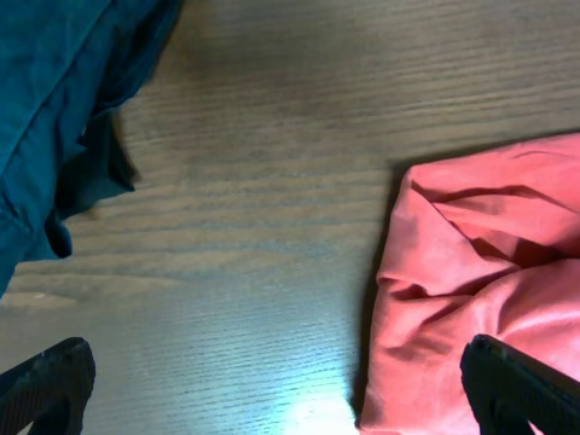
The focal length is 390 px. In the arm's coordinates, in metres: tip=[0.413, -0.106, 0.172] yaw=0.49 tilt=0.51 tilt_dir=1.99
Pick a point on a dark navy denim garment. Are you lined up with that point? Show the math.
Dark navy denim garment: pixel (15, 70)
Where the gripper would land: (267, 278)
Gap right in the image ≈ -0.114 m
Gap up in the image ≈ 0.101 m
Image right, in the arm's axes = (cos(yaw), sin(yaw)) = (cos(0.49), sin(0.49)) = (0.882, 0.471)
Image up, in the arm's axes = (-sin(yaw), cos(yaw)) = (-0.471, 0.882)
Move = gap right × image right + gap up × image up = -0.114 × (0.882, 0.471) + 0.101 × (-0.471, 0.882) = (-0.148, 0.035) m
Goal = tip + move = (0.413, -0.106) + (-0.148, 0.035) = (0.265, -0.071) m
Length of the move = √((-0.148)² + 0.035²) = 0.152 m
Lined up (within 0.02 m)? 0.152 ≥ 0.02, so no
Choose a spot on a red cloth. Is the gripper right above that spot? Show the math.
Red cloth: pixel (522, 264)
Where the gripper would land: (267, 278)
Gap right in the image ≈ 0.183 m
Gap up in the image ≈ 0.011 m
Image right, in the arm's axes = (cos(yaw), sin(yaw)) = (cos(0.49), sin(0.49)) = (0.882, 0.471)
Image up, in the arm's axes = (-sin(yaw), cos(yaw)) = (-0.471, 0.882)
Move = gap right × image right + gap up × image up = 0.183 × (0.882, 0.471) + 0.011 × (-0.471, 0.882) = (0.156, 0.096) m
Goal = tip + move = (0.413, -0.106) + (0.156, 0.096) = (0.569, -0.010) m
Length of the move = √(0.156² + 0.096²) = 0.183 m
Lined up (within 0.02 m)? 0.183 ≥ 0.02, so no
